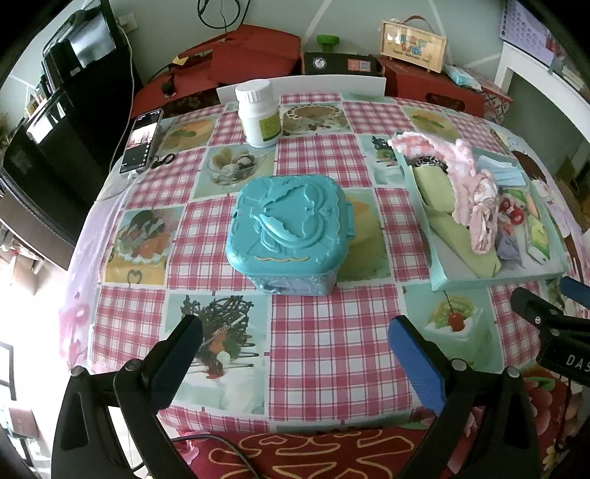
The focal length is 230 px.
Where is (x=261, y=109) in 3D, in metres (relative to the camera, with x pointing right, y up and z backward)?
(-0.043, 0.191, -0.257)

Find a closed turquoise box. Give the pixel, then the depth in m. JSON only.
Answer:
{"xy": [291, 228], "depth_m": 0.140}

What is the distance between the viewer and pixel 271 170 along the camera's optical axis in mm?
289

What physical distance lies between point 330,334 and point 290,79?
0.51 m

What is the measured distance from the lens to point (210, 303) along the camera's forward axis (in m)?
0.21

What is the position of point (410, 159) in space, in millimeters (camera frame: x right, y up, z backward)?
(144, 117, -237)

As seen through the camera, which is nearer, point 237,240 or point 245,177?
point 237,240

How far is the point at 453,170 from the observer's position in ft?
0.65

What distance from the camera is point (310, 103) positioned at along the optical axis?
0.37 meters

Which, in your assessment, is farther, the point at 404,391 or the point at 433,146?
the point at 433,146

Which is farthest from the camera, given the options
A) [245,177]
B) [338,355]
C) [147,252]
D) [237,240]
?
[245,177]

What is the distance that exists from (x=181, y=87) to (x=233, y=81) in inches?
6.30

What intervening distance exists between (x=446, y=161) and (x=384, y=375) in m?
0.24

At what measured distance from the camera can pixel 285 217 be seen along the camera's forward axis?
0.14m

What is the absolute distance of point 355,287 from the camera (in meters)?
0.21

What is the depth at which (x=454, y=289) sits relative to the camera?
0.19 metres

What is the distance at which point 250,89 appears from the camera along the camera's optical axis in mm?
233

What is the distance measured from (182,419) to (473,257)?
1.113 ft
